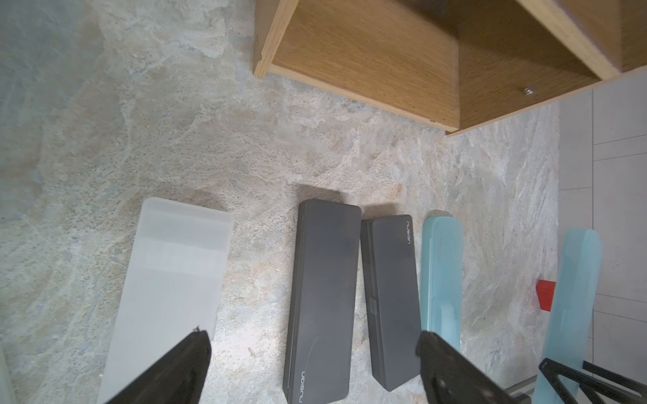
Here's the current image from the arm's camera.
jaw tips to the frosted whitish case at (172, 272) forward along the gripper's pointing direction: 71mm
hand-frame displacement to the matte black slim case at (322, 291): Right 6mm, down 86mm, forward 107mm
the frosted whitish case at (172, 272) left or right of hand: Left
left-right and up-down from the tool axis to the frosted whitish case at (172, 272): Left 110mm, down 31mm
